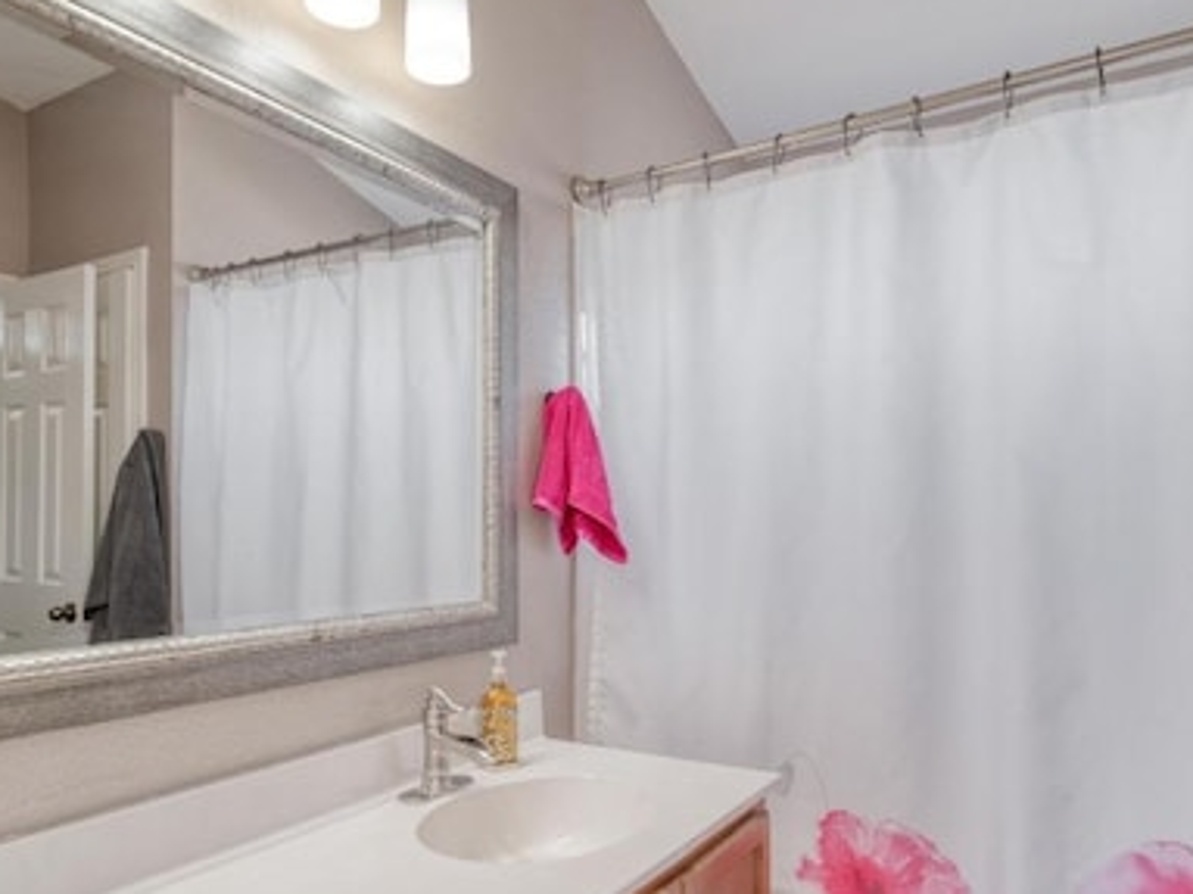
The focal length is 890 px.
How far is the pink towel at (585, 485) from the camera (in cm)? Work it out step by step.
Endpoints: (566, 385), (610, 562)
Physical size ≈ 38.7 cm
Size in the image = √((610 − 566)² + (562 − 385)²) = 182 px
Distance = focal length × physical size ÷ size in the image = 890 × 38.7 ÷ 182 = 189.2 cm
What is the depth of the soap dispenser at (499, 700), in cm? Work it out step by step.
Endpoints: (496, 650), (500, 766)
Physical size ≈ 22.0 cm
Size in the image = √((500 − 496)² + (766 − 650)²) = 116 px
Distance = focal length × physical size ÷ size in the image = 890 × 22.0 ÷ 116 = 168.8 cm
